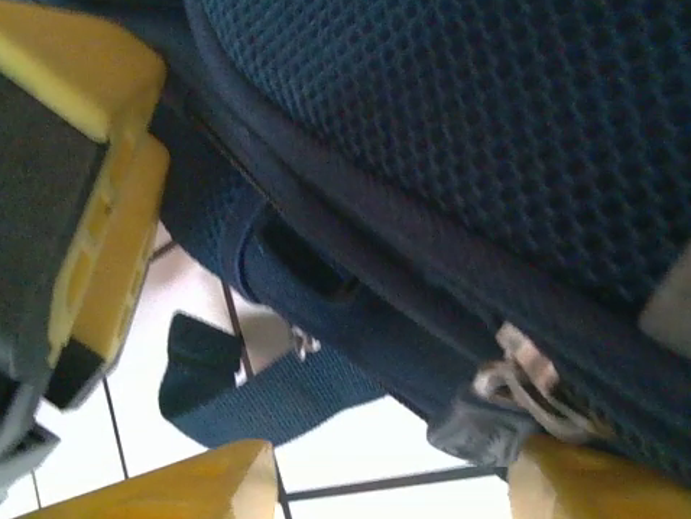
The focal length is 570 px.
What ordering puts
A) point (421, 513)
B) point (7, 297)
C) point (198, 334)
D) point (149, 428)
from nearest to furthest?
point (7, 297) → point (421, 513) → point (198, 334) → point (149, 428)

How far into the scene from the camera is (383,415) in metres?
0.162

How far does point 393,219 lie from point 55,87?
5.5cm

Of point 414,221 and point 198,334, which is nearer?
point 414,221

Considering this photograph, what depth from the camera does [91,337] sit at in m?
0.156

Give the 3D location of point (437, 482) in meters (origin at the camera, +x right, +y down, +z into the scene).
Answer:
(0.025, 0.060, 0.152)

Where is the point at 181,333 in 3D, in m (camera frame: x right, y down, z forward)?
(-0.056, 0.025, 0.200)

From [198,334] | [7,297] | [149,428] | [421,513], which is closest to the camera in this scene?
[7,297]

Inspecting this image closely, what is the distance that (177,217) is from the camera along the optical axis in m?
0.164

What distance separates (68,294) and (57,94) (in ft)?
0.102

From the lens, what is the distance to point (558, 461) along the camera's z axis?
0.077 m

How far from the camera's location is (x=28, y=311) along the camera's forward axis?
83mm

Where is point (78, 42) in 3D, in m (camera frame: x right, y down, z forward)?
(-0.047, -0.038, 0.102)

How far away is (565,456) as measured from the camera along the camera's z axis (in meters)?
0.079

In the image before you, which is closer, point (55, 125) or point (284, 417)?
point (55, 125)

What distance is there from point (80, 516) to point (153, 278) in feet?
0.563

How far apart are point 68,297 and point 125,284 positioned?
0.221ft

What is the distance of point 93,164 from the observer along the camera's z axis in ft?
0.295

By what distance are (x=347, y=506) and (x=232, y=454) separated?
0.329 feet

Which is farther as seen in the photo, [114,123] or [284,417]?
[284,417]

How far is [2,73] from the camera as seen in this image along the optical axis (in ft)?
0.289

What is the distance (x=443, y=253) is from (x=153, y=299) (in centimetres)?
18.0

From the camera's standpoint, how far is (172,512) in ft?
0.236
